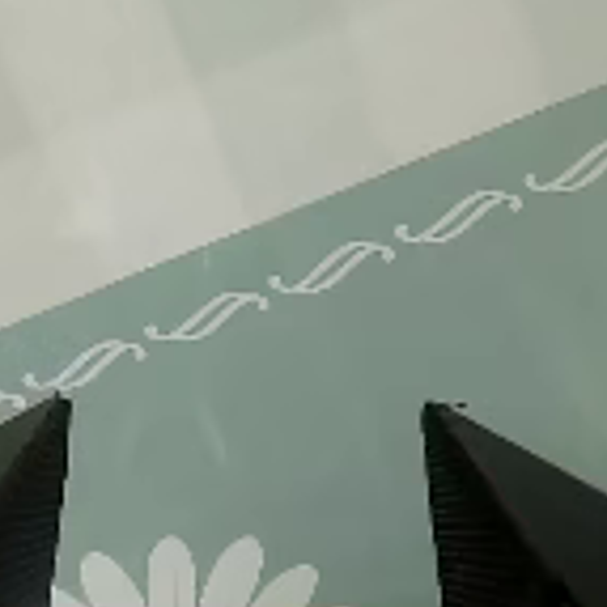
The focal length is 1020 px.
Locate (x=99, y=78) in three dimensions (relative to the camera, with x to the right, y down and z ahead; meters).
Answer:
(-0.049, -0.054, 0.241)

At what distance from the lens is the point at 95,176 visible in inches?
9.81

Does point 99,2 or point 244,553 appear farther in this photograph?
point 244,553

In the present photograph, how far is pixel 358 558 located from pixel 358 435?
3.9cm

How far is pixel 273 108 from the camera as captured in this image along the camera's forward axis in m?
0.248

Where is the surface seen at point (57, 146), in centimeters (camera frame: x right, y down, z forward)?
(-6.0, -3.8, 24.6)

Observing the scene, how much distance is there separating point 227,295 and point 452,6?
9.0 cm

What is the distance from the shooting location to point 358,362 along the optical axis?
10.77 inches

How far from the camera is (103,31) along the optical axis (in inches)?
9.33

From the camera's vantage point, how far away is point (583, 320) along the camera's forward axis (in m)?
0.274

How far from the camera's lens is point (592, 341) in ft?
0.905

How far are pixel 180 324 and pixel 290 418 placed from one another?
0.040 meters

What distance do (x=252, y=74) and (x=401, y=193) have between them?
4.8 centimetres

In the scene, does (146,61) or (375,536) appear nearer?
(146,61)

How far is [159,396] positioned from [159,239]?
1.72 inches

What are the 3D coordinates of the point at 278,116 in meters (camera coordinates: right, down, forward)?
(-0.006, -0.046, 0.249)

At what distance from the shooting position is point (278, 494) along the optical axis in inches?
11.23

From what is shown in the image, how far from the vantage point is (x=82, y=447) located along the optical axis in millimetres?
275

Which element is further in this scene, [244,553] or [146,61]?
[244,553]

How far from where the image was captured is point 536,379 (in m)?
0.278
